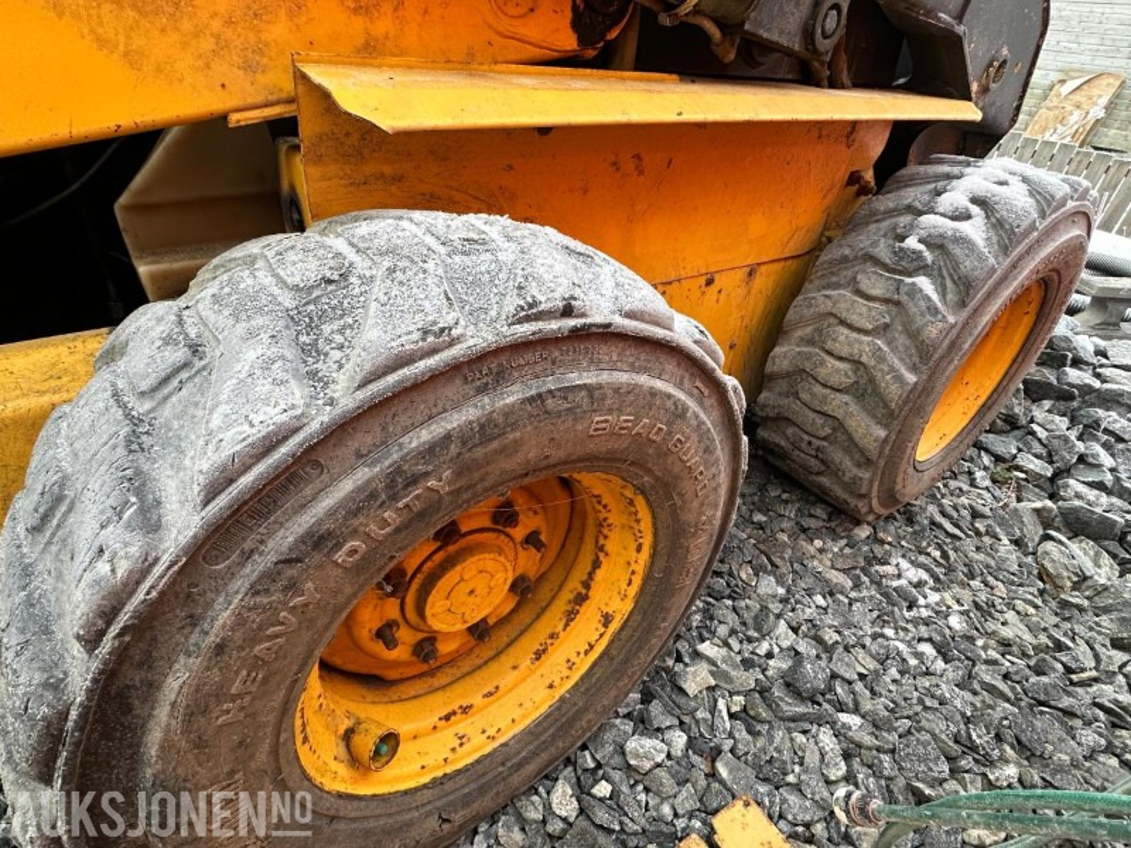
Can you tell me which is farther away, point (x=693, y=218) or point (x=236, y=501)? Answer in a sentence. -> Point (x=693, y=218) is the more distant one.
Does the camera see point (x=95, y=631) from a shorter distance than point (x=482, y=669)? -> Yes.
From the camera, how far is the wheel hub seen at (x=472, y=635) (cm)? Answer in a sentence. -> I'd estimate 92.5 cm.
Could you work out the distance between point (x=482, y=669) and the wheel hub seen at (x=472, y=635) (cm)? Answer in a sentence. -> They're about 3.5 cm apart.
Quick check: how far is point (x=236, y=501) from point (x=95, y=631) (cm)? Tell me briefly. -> Looks like 12.5 cm.
